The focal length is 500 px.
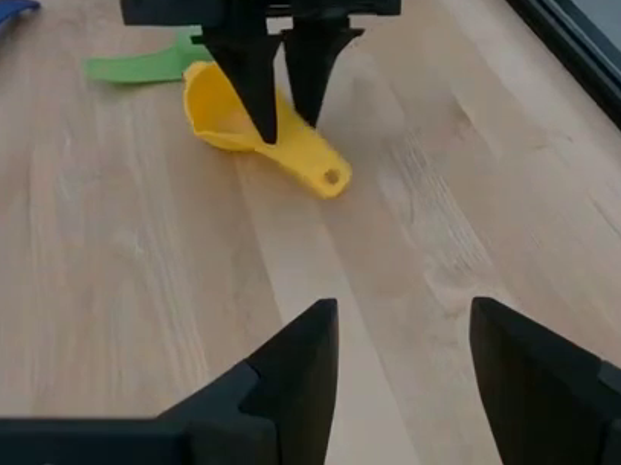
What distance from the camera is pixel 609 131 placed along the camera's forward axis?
372mm

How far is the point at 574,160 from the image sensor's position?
0.356 metres

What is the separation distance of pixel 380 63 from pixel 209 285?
24.5 centimetres

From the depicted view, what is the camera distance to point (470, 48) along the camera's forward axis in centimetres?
43.3

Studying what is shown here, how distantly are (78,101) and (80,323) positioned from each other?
197mm

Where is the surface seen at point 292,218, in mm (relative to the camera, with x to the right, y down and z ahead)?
(-11, -9, 337)

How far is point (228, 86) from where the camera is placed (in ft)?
1.195

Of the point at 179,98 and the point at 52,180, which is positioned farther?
the point at 179,98

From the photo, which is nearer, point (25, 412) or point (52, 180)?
point (25, 412)

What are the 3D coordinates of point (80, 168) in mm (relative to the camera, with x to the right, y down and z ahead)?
(-164, -46, 369)

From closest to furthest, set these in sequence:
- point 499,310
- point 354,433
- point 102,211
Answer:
point 499,310 → point 354,433 → point 102,211

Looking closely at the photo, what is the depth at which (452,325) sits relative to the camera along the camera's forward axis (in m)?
0.289

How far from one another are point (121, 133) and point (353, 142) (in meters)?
0.176

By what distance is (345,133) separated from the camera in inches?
14.94

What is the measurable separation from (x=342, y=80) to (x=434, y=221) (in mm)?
157

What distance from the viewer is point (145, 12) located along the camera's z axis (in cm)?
25.8

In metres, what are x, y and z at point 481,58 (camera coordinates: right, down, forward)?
(0.152, -0.154, 0.425)

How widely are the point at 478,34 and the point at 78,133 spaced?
1.152 ft

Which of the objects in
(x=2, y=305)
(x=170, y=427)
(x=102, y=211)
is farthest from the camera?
(x=102, y=211)

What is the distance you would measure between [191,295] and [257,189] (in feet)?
0.289

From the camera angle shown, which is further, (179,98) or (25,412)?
(179,98)

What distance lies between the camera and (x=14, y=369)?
0.288 m

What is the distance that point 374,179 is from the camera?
1.161 feet
